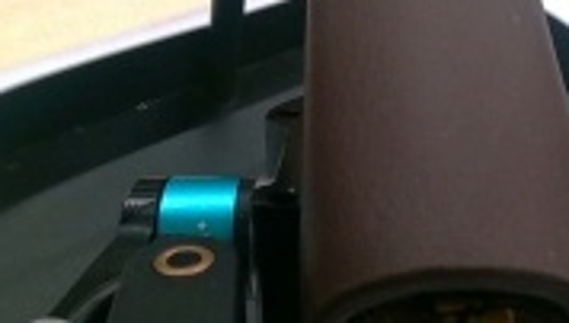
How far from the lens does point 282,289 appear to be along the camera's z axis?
88mm

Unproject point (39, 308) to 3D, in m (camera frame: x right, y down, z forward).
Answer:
(-0.072, 0.044, 0.217)

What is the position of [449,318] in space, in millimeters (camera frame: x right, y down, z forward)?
(17, 16, 69)

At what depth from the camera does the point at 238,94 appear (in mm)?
288

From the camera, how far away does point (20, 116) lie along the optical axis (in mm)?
241

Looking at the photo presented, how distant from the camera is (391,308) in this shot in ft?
0.227

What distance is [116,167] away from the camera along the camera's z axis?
10.08 inches

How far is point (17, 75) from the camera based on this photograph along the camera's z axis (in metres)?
0.304

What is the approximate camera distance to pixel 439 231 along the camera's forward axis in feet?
0.225

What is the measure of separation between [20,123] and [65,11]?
11.4 centimetres

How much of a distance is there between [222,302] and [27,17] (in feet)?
0.965

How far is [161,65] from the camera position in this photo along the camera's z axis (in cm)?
26.5

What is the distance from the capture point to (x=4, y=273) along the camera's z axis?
224 mm

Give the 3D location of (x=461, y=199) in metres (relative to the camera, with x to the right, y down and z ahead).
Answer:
(0.019, 0.004, 0.071)
